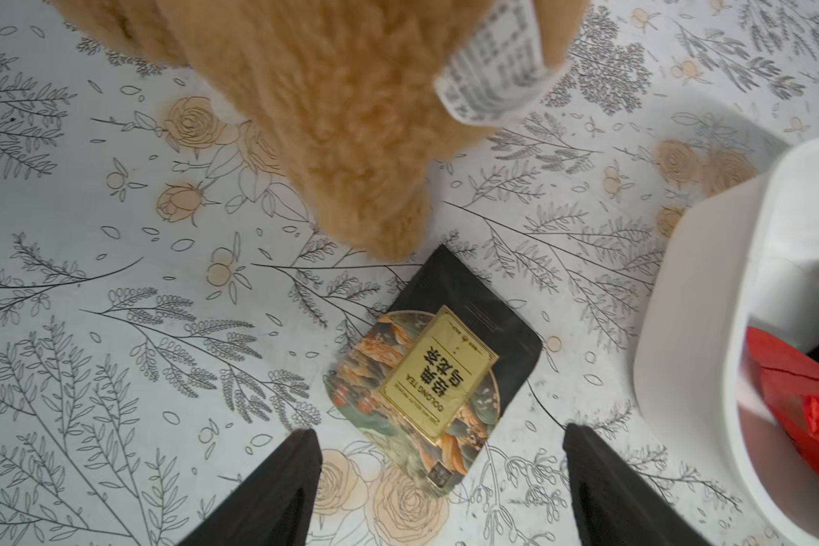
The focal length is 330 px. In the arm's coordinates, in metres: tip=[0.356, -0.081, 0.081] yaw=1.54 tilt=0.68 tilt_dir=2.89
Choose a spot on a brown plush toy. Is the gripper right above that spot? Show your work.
Brown plush toy: pixel (326, 87)
Spot straight below the gripper: (410, 393)
Offset right in the picture ≈ -0.030 m
Offset up in the picture ≈ 0.078 m
Picture right, in the arm's axes = (cos(yaw), sin(yaw)) = (cos(1.54), sin(1.54)) = (0.031, 1.000)
Picture up, in the arm's axes = (-sin(yaw), cos(yaw)) = (-1.000, 0.031)
Move = offset right * picture right + offset up * picture up = -0.030 * (0.031, 1.000) + 0.078 * (-1.000, 0.031) = (-0.079, -0.028) m
New position = tip + move = (0.356, -0.081) + (-0.079, -0.028) = (0.277, -0.109) m
Length of the move = sqrt((-0.079)^2 + (-0.028)^2) = 0.084 m
Lined up (within 0.02 m)? 0.084 >= 0.02, so no
